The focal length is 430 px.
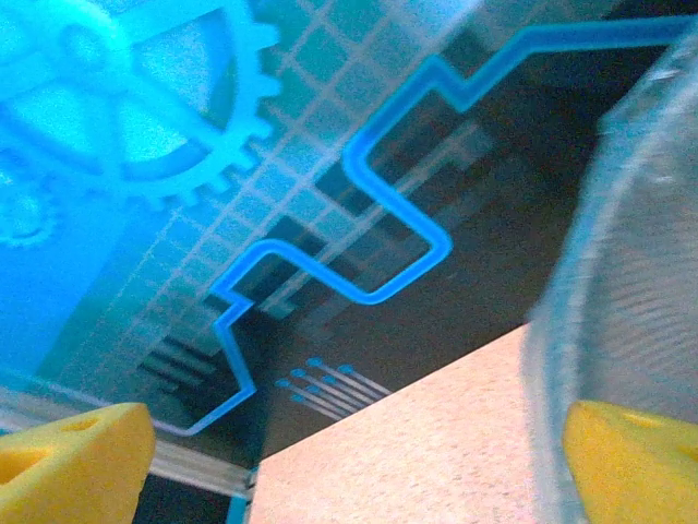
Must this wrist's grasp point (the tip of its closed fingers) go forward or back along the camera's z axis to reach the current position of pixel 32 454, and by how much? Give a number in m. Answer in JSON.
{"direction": "back", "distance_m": 0.023}

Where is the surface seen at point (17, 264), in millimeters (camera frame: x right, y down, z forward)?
(-370, -2, 470)

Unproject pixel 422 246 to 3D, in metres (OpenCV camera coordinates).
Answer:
(0.071, -0.020, 0.420)

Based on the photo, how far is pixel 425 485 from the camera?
1.577 feet

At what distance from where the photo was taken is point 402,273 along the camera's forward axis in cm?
44.7

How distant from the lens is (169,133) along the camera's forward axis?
354 millimetres

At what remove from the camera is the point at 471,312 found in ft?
1.580

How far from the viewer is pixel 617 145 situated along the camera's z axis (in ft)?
0.445

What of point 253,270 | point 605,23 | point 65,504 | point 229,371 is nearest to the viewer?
point 65,504

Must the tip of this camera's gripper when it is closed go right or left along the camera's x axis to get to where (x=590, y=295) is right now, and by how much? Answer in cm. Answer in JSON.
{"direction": "right", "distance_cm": 6.9}

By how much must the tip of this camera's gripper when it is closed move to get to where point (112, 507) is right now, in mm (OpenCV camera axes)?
(-46, 11, -14)

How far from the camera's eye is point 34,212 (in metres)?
0.418

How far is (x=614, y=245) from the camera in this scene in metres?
0.129

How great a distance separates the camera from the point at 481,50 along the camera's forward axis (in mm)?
297

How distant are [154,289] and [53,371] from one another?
0.282m

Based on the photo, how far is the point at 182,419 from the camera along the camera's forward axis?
70.2cm

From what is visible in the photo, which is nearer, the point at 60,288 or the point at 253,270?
the point at 253,270

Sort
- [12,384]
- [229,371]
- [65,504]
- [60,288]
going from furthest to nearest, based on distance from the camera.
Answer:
[12,384]
[229,371]
[60,288]
[65,504]

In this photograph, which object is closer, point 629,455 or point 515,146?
point 629,455

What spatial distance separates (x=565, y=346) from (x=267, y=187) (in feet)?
1.027

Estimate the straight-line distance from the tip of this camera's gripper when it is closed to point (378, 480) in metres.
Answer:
0.506

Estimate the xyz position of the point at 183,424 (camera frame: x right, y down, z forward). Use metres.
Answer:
(-0.281, 0.265, 0.714)

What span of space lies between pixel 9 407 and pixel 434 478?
646 mm

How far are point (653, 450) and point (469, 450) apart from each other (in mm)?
433

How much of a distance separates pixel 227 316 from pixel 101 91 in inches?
10.69

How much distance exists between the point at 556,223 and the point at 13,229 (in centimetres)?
53.9
